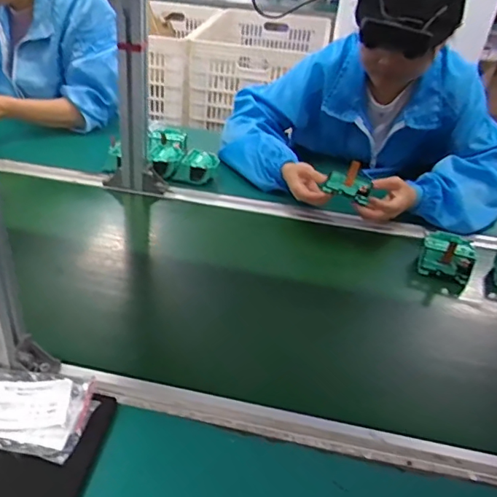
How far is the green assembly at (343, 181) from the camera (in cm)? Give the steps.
Opposite edges: (320, 185), (368, 201)
True size ≈ 8.3 cm
Size in pixels = √((368 − 320)² + (201 − 185)²) = 51 px
Focal length ≈ 500 px
Distance from the camera = focal length × true size ÷ size in pixels = 500 × 8.3 ÷ 51 = 81.4 cm
